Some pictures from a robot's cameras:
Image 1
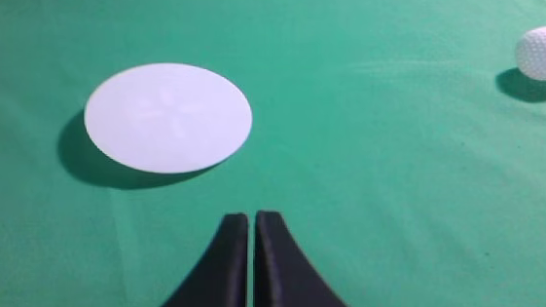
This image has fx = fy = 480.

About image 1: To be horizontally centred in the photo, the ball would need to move left.
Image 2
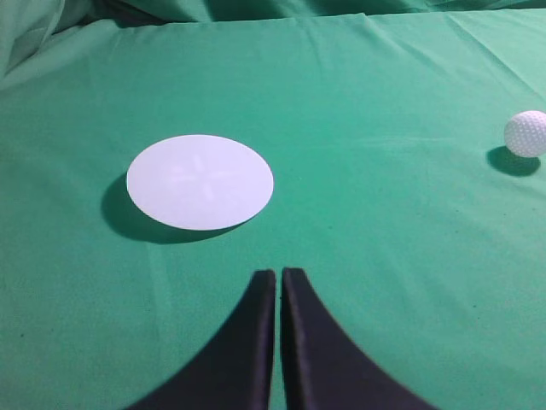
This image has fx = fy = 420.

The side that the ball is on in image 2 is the right.
